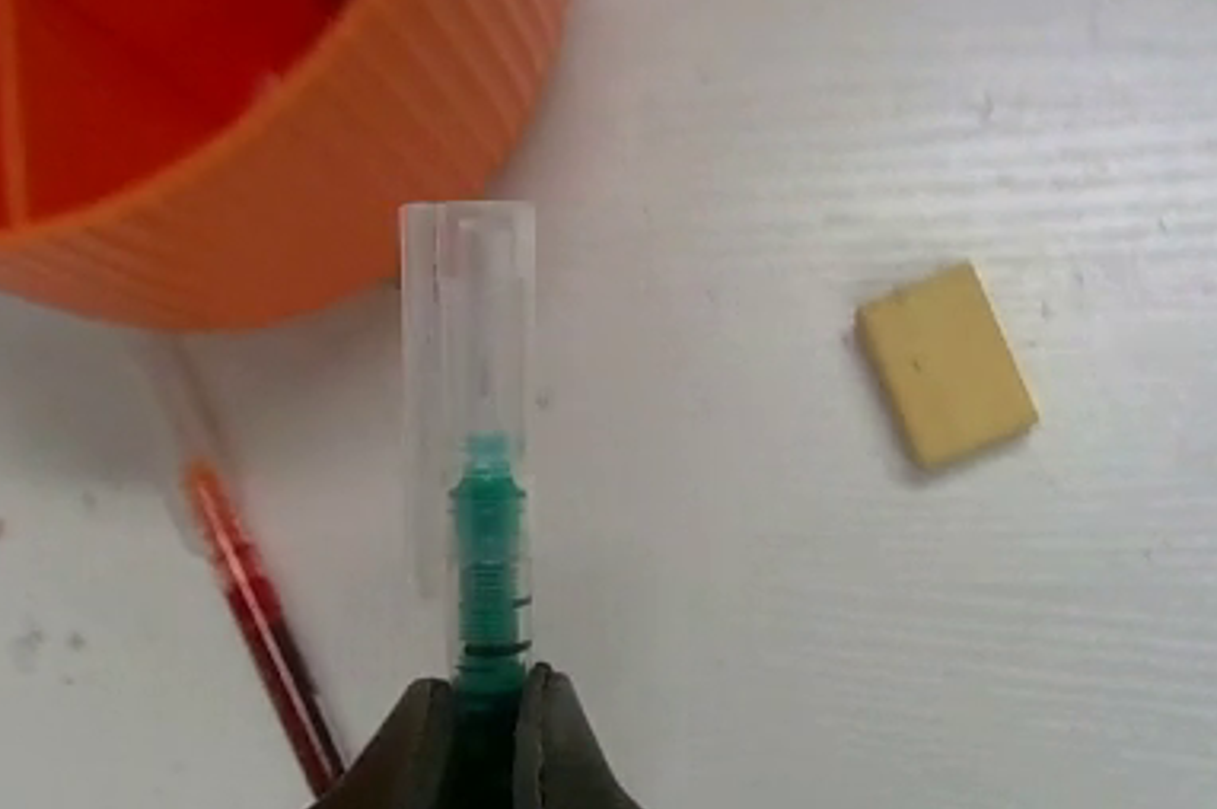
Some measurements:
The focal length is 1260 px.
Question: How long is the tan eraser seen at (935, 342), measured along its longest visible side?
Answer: 3.2 centimetres

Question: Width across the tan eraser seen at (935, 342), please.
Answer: 2.3 centimetres

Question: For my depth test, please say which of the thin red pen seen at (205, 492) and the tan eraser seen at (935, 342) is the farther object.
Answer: the thin red pen

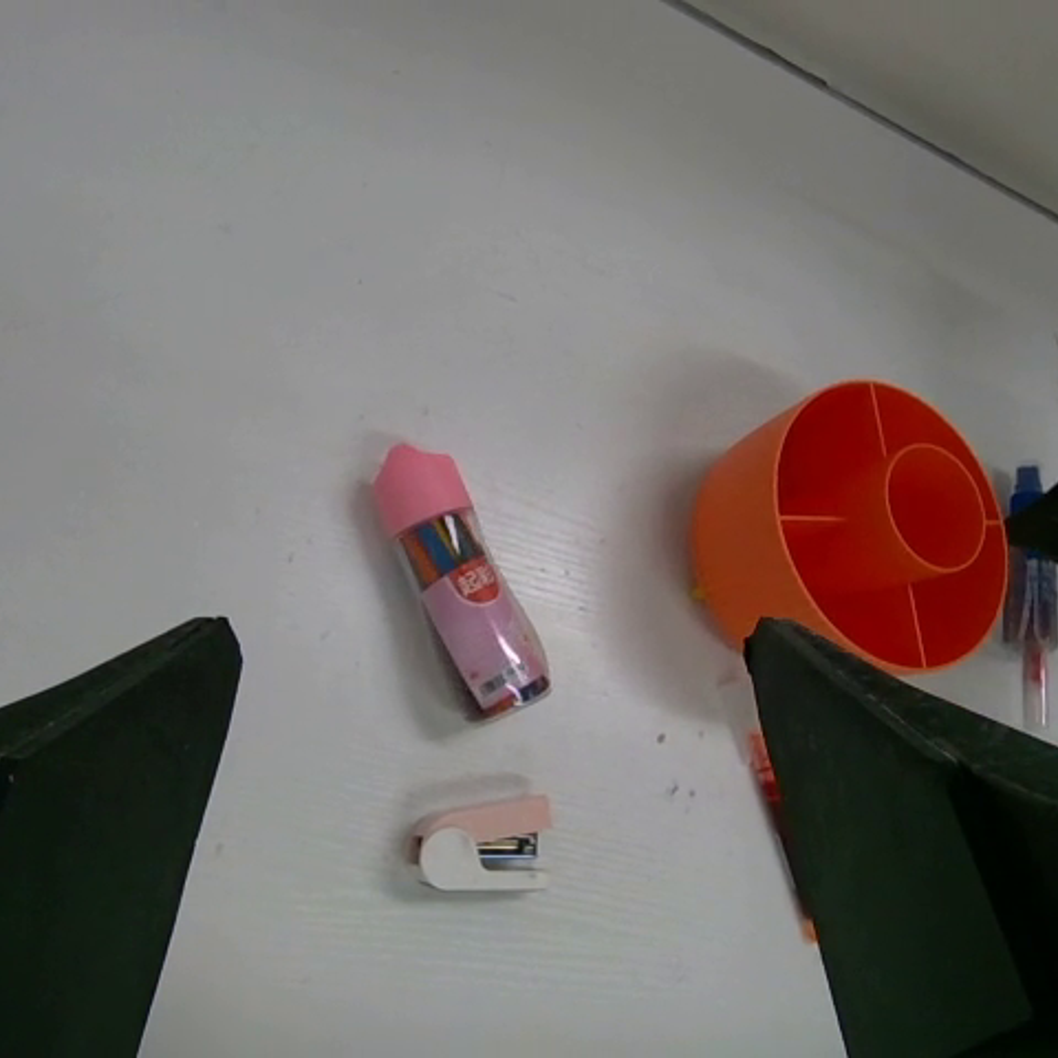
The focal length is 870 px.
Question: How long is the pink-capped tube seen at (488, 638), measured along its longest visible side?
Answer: 13.0 centimetres

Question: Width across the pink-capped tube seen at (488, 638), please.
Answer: 3.5 centimetres

